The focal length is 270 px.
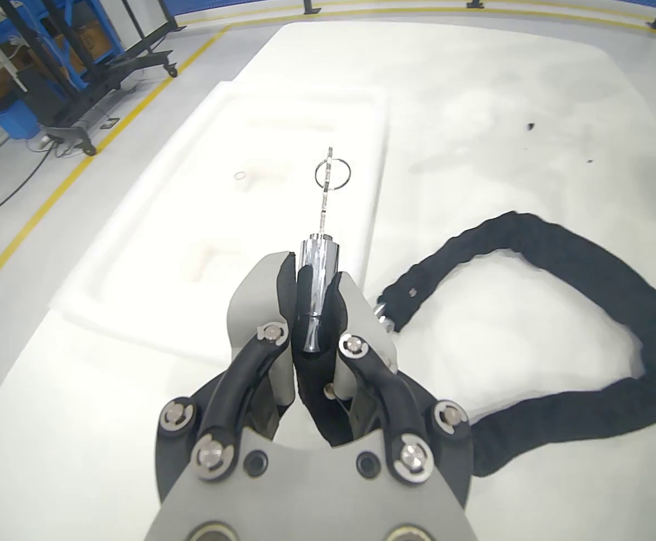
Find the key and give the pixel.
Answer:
(323, 211)

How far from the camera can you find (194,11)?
2.566 m

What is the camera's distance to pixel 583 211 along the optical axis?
0.236 m

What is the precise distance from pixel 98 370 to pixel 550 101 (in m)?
0.558

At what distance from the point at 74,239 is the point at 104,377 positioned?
1434 millimetres

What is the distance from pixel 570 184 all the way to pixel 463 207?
116 millimetres

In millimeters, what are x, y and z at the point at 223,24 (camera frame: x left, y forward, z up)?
(1082, 2608, 2573)

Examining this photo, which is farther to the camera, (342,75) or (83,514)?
(342,75)

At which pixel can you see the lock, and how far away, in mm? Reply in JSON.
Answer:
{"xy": [318, 260], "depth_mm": 125}

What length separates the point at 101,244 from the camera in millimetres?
235

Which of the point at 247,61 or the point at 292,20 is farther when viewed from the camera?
the point at 292,20

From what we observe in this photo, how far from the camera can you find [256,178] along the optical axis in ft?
0.787

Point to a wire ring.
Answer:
(333, 174)

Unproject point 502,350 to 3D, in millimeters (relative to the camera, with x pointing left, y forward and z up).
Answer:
(-116, 175, -53)

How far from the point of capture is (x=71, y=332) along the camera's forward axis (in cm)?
19.1

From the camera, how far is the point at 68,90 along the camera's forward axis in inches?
62.05

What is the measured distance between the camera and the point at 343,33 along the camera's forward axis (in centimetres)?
47.7

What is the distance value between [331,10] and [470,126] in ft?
10.112

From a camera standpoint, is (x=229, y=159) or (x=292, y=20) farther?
(x=292, y=20)

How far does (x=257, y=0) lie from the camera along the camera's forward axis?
2433 mm
